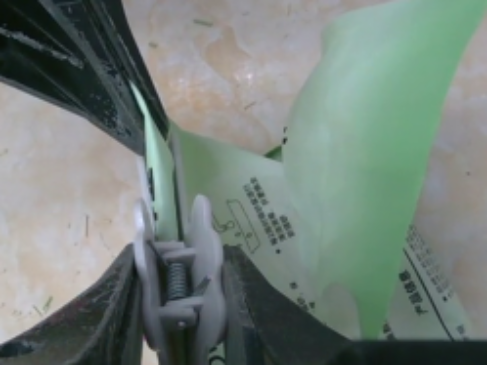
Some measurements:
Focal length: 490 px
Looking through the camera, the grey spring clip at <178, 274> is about 14 centimetres away.
